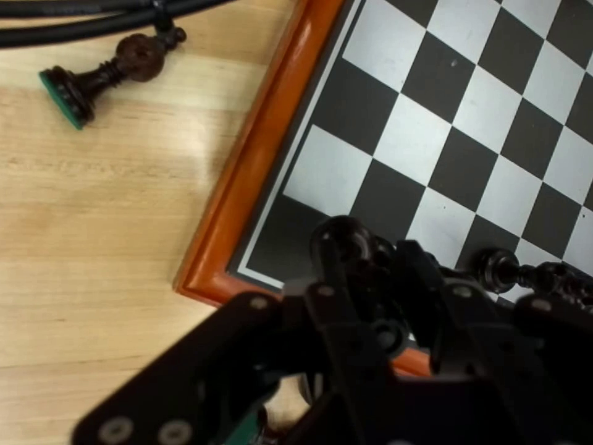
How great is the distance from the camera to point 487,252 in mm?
279

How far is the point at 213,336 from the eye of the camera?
0.346 ft

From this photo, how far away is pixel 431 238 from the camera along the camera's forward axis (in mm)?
265

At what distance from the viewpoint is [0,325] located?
210mm

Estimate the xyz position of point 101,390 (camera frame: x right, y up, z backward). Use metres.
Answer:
(-0.099, -0.085, -0.227)

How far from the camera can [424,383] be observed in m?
0.10

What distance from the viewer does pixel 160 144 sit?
22.8cm

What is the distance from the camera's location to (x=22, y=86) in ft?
0.68

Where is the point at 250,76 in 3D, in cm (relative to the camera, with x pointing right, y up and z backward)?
(-2.5, 7.8, -24.0)

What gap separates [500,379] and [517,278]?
193mm

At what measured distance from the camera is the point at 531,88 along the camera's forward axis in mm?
283

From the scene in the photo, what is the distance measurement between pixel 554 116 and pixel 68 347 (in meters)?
0.31

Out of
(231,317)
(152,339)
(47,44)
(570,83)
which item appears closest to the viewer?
(231,317)

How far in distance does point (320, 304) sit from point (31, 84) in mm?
177

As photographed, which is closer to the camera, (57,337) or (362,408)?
(362,408)

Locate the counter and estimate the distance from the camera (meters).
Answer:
(77,247), 0.219 meters

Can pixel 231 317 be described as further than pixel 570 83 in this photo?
No

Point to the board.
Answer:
[243, 180]

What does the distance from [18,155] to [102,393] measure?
12.3 centimetres
